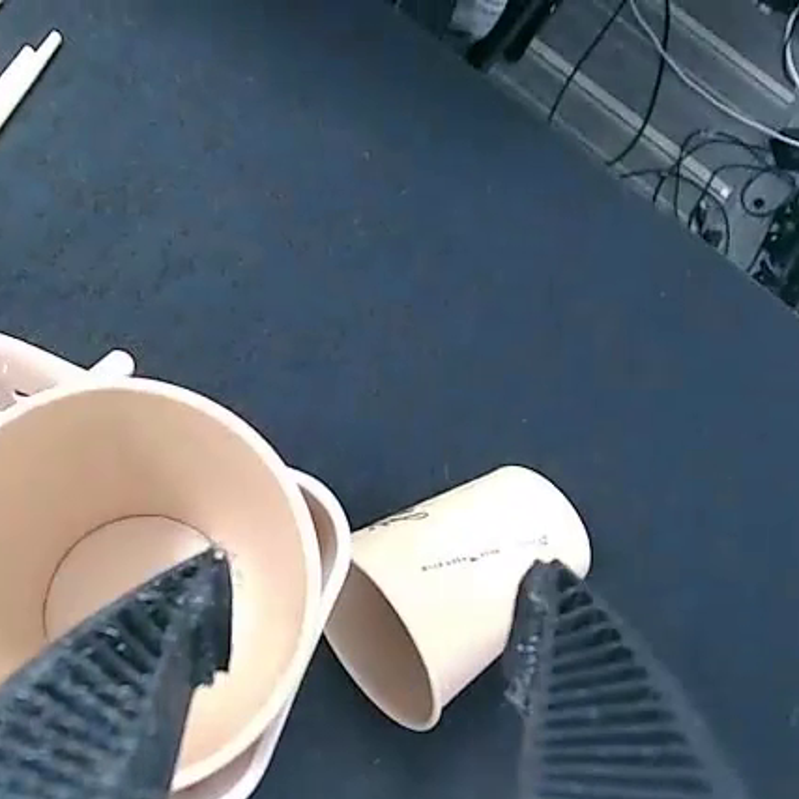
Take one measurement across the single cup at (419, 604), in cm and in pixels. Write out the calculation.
True size ≈ 10.4 cm
Opposite edges: (350, 674), (546, 478)
Apparent size = sqrt((546 - 350)^2 + (674 - 478)^2) = 277 px
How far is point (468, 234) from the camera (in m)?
0.387
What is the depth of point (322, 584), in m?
0.182
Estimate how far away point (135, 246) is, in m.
0.359
